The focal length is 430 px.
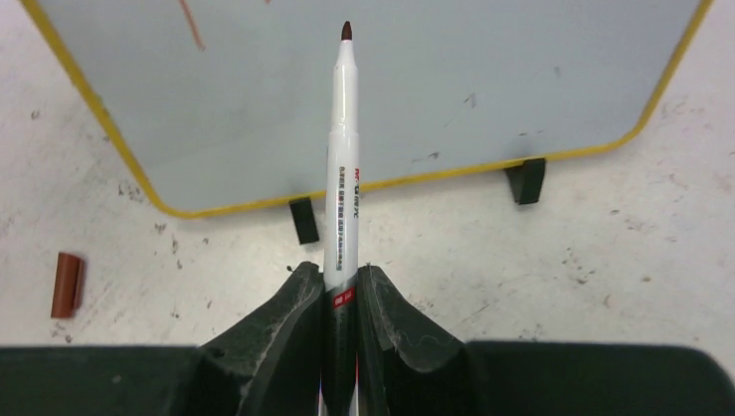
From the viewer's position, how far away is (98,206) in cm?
28.5

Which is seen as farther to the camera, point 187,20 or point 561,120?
point 561,120

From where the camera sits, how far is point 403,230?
28.2 centimetres

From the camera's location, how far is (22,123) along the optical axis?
0.303 meters

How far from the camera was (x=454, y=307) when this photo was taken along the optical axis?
268mm

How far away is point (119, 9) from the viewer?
6.71 inches

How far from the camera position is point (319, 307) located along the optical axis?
0.117 m

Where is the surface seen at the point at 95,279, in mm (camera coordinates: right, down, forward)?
(-177, 46, 270)

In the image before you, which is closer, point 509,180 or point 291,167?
point 291,167

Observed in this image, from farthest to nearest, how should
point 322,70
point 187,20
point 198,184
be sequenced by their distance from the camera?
point 198,184
point 322,70
point 187,20

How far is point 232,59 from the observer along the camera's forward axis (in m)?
0.193

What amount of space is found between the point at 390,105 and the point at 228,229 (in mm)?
135

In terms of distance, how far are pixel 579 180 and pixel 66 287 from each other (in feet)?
1.113

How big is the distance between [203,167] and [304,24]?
10.1 centimetres

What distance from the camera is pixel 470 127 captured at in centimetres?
24.8

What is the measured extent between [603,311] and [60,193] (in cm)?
36.6

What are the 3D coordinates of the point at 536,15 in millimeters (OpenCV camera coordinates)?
(76, -87, 199)

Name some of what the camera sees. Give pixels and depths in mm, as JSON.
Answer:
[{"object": "white marker", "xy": [339, 160], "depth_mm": 128}, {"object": "board", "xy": [408, 80], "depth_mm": 217}]
